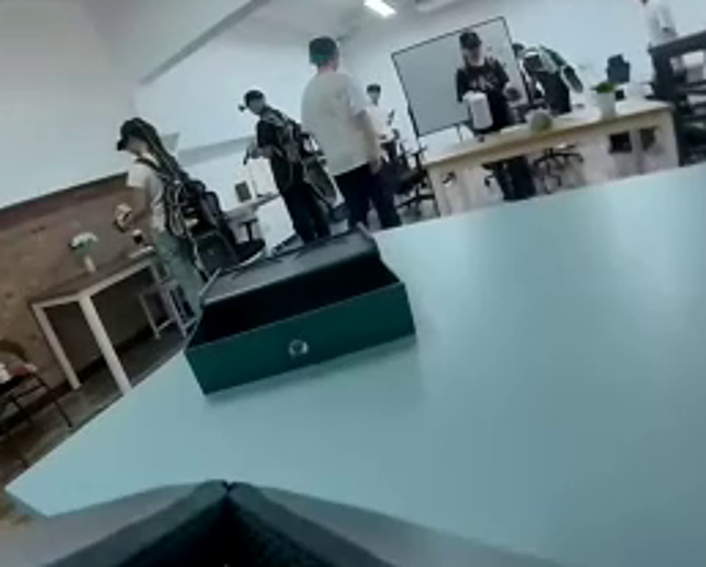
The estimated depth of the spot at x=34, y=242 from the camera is 2315 mm.
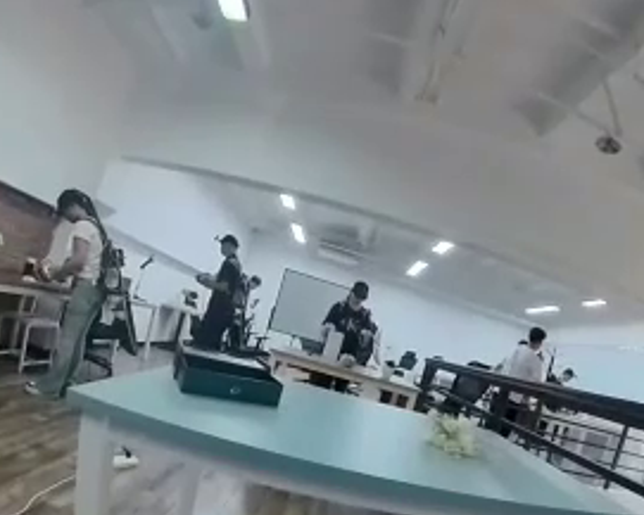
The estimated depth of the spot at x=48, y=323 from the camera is 2830 mm.
